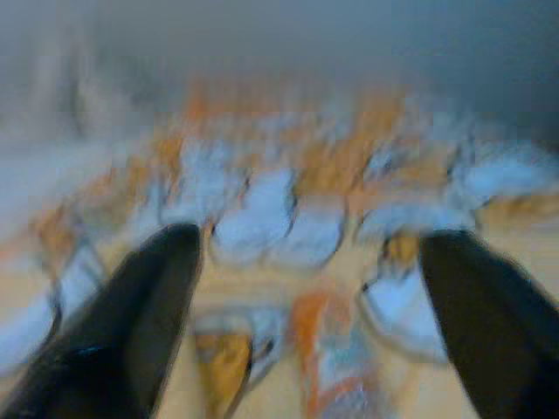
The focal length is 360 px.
**Question:** Using depth, how far is the point at 413,169 from the point at 135,167 in cm? No need to be exact. Use a full sentence.
**Answer:** Measured in 3D, the distance from the point at 413,169 to the point at 135,167 is 50 cm.

**Question:** What's nearer the camera in this picture, the point at 413,169 or the point at 314,341? Use a full sentence.
**Answer:** For the point at 413,169 versus the point at 314,341, closer to the camera is the point at 314,341.

**Question:** The point at 214,113 — depth in cm? No need to be exact. Answer in a sentence.
**Answer:** The distance from the camera to the point at 214,113 comes out to 95 cm.

